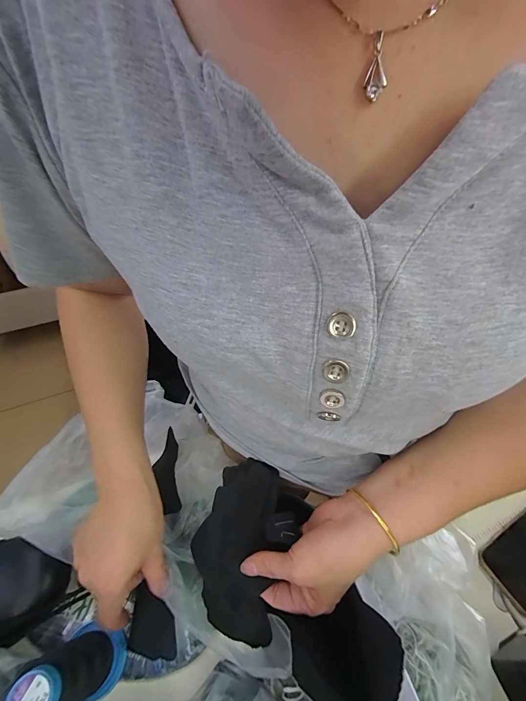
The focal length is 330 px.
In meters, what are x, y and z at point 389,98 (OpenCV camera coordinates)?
(0.047, -0.094, 0.121)

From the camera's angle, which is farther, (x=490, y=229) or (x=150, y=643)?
(x=150, y=643)

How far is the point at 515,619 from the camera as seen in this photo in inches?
15.23

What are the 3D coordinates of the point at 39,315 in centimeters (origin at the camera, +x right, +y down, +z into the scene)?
(-85.5, -13.6, 124.7)

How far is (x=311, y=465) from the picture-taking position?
13.11 inches

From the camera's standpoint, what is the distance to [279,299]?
5.90 inches

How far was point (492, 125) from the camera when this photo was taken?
0.351 ft

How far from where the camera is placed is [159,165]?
0.14 m

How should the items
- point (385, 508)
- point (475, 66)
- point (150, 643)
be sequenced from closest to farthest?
point (475, 66), point (385, 508), point (150, 643)

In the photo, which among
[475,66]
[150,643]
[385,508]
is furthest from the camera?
[150,643]

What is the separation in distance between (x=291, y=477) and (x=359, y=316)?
25.5 centimetres

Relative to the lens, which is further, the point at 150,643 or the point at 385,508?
the point at 150,643

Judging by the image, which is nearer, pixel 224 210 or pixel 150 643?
pixel 224 210

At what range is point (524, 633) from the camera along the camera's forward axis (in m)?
0.37

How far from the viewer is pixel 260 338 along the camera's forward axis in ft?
0.52

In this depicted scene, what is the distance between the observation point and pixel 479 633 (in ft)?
1.10

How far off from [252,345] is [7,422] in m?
1.49

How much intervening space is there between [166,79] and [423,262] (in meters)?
0.13

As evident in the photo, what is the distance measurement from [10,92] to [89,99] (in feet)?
0.19

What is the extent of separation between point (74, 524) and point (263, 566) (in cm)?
21.3

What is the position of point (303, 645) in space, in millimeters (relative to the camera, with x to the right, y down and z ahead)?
(32, 233, 257)

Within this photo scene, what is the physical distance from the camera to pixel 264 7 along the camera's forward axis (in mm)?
118

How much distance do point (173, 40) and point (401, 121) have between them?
94 millimetres
